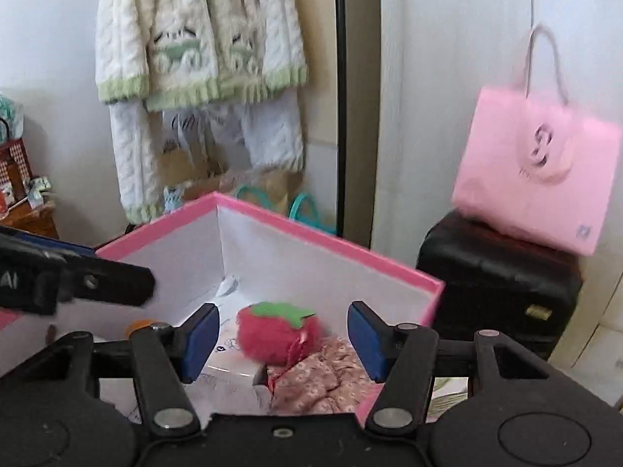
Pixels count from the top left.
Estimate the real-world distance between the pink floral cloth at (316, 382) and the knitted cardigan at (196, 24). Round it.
0.80 metres

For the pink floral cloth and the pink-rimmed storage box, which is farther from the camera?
the pink-rimmed storage box

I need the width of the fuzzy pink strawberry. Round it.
0.06 metres

